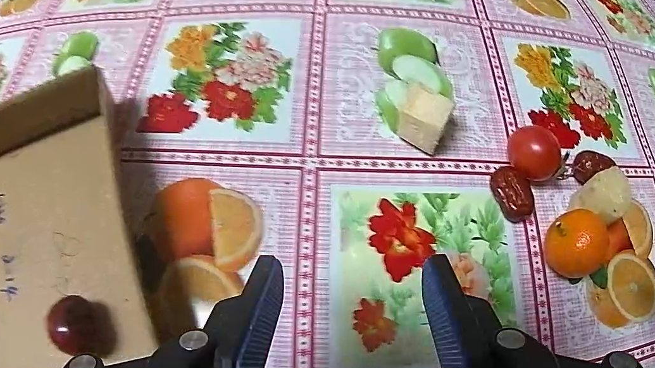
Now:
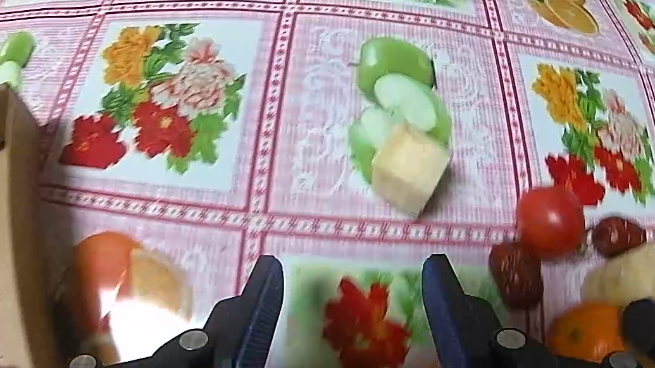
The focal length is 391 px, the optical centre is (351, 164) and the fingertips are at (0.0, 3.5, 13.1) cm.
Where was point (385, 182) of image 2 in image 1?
[408, 129]
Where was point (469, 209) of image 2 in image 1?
[471, 149]
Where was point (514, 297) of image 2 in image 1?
[512, 209]
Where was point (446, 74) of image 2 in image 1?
[446, 54]
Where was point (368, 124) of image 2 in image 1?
[390, 91]
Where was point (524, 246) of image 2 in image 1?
[516, 171]
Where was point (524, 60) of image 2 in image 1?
[506, 41]
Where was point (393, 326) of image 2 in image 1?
[423, 233]
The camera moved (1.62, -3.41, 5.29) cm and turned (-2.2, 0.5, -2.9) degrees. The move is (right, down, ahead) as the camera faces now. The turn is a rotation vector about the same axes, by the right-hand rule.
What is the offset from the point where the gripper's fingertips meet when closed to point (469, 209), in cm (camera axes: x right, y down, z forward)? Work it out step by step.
Same point in image 1: (471, 149)
Lens distortion: small
With the camera's turn undone = (471, 149) rotated by (2.2, -0.5, 2.9) degrees = (468, 140)
Disparity in y = 140 − 209 = -69 px
Pixels from centre = 140 − 164 = -24 px
Depth = (focal length × move down − pixels from centre × move ahead) / disparity = (391 × (-3.41) − (-24) × 5.29) / (-69) = (-1333.31 − (-126.96)) / (-69) = -1206.35 / (-69) = 17.5 cm
Right of the camera ≈ 5.5 cm
Down from the camera ≈ 2.1 cm
Offset = (right, down, depth) − fingertips = (5.5, 2.1, 17.5) − (0.0, 3.5, 13.1) = (5.5, -1.4, 4.4) cm
Between the fingers? no
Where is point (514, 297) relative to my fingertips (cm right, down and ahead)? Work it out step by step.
Same point in image 1: (512, 209)
Lens distortion: too large to triangulate
Depth by eye ≈ 14.3 cm
Right of the camera ≈ 6.7 cm
Down from the camera ≈ 5.4 cm
Offset = (right, down, depth) − fingertips = (6.7, 5.4, 14.3) − (0.0, 3.5, 13.1) = (6.7, 1.9, 1.2) cm
Between the fingers? no
